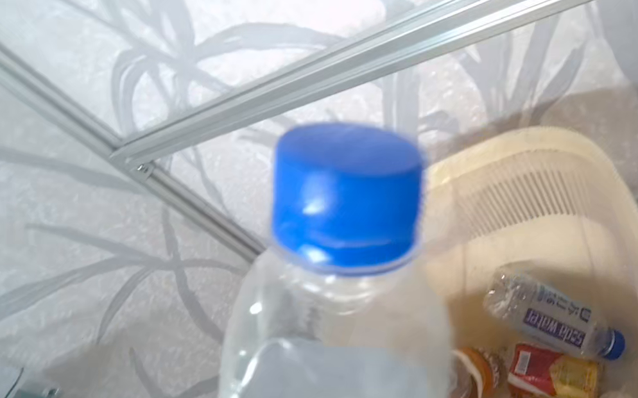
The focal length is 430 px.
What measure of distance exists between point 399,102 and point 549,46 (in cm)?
16.1

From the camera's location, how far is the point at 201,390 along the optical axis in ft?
2.623

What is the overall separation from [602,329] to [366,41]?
36.9cm

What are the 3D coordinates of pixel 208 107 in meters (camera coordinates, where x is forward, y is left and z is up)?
(0.595, 0.136, 0.108)

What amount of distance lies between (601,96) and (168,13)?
44.3cm

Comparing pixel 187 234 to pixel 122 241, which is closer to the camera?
pixel 122 241

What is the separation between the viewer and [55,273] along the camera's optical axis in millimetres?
688

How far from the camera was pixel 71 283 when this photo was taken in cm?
69.9

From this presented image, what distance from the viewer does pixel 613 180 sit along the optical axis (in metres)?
0.260

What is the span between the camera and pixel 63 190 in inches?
27.90

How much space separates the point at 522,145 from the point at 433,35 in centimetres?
11.6

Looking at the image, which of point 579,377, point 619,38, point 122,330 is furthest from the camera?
point 122,330

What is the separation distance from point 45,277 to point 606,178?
715 mm

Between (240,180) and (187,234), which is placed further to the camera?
(187,234)

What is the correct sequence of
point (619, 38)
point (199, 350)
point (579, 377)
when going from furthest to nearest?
point (199, 350)
point (579, 377)
point (619, 38)

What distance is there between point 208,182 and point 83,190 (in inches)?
6.89

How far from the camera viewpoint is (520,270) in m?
0.439

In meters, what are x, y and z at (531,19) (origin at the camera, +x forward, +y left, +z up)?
(0.319, -0.165, 0.130)

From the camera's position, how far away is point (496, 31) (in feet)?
1.112

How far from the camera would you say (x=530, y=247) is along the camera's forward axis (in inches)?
16.34

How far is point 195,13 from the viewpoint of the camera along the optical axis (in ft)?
1.593

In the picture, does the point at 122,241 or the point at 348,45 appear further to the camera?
the point at 122,241

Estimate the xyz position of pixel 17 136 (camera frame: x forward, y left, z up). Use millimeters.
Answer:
(684, 408, 78)
